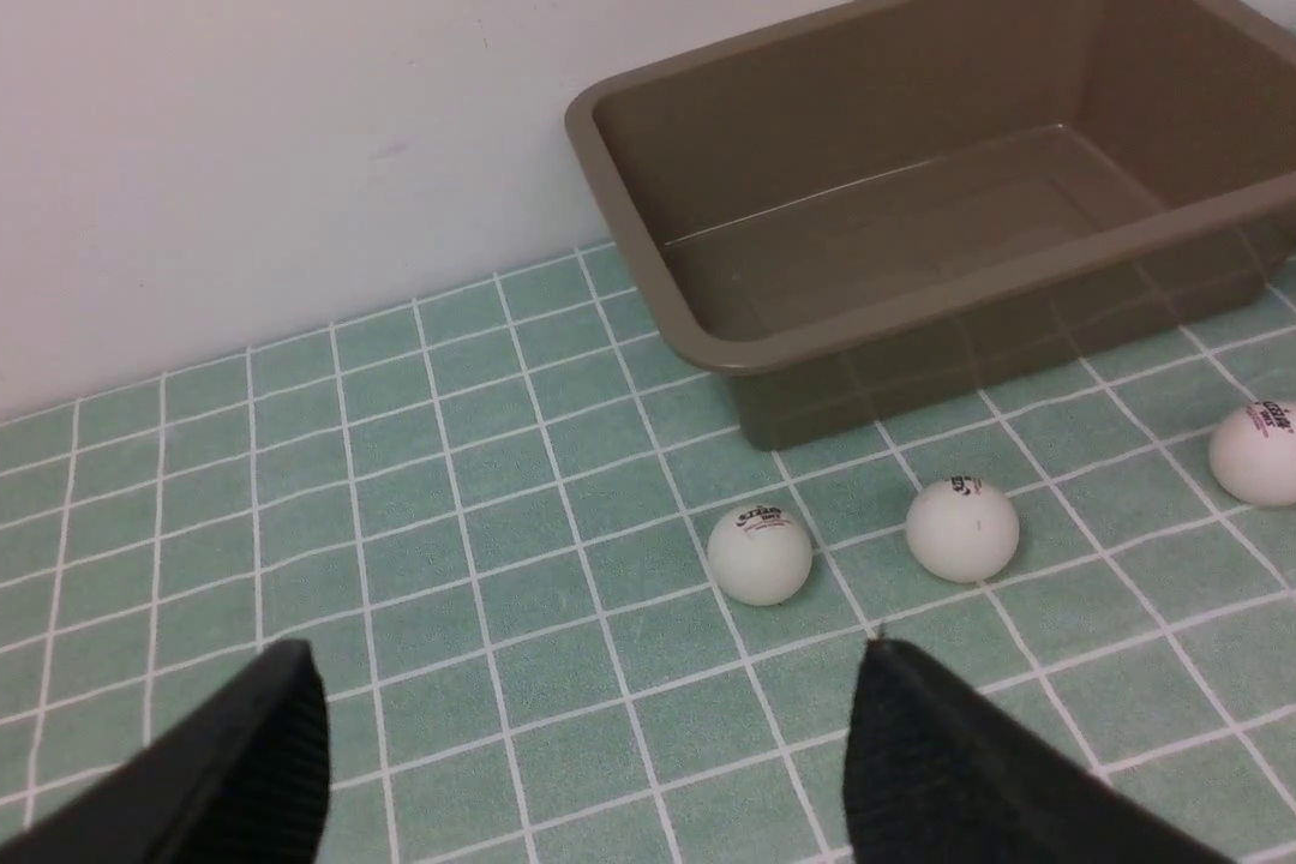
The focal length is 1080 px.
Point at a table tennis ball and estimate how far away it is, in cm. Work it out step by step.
Position in the image: (961, 517)
Edge pixels: (924, 490), (1001, 568)
Size in pixels = sqrt((1001 - 924)^2 + (568 - 490)^2) = 110 px
Real size ≈ 3.9 cm
Distance from the camera = focal length * real size / size in pixels = 1080 * 3.9 / 110 = 38.3 cm
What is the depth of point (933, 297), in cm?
40.4
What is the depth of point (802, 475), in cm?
47.4
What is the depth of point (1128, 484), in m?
0.44
